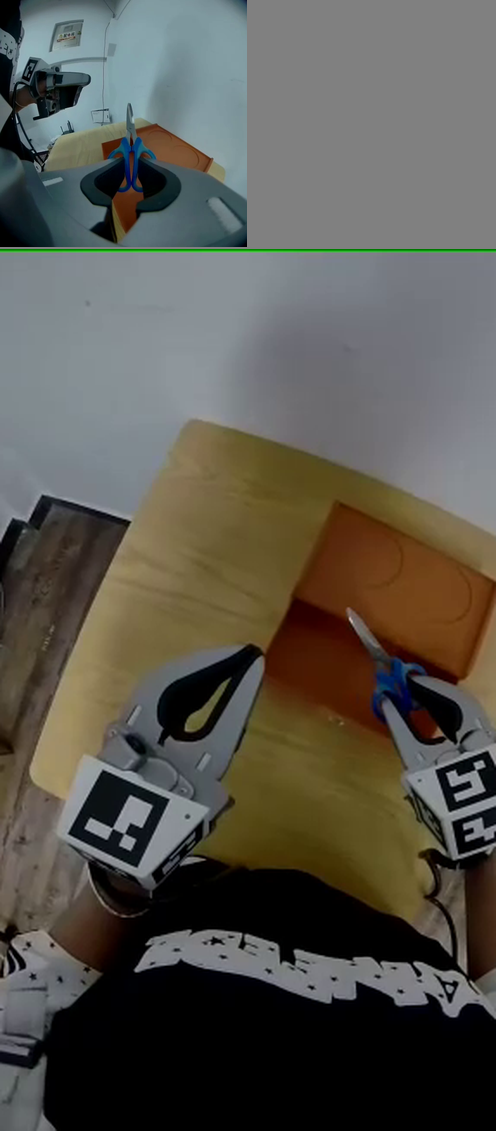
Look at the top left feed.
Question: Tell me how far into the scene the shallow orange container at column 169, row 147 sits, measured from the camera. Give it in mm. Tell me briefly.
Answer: Roughly 186 millimetres from the viewpoint.

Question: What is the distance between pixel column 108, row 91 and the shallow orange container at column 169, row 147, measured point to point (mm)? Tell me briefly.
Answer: roughly 1205 millimetres

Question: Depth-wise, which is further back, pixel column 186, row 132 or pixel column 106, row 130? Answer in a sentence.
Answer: Pixel column 106, row 130 is the farther one.

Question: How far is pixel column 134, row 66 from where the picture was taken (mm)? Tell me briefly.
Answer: 495 millimetres from the camera.

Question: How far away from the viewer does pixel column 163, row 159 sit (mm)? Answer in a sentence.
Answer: I'd say 157 millimetres.

